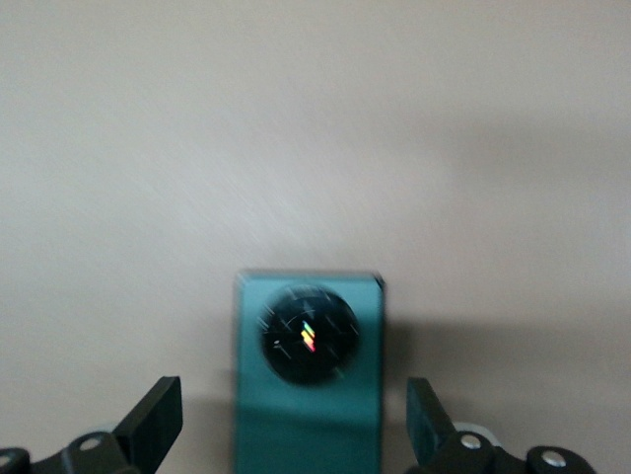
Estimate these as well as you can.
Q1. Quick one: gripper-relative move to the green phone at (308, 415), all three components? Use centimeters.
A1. right 0.5 cm, then down 2.1 cm, then forward 1.3 cm

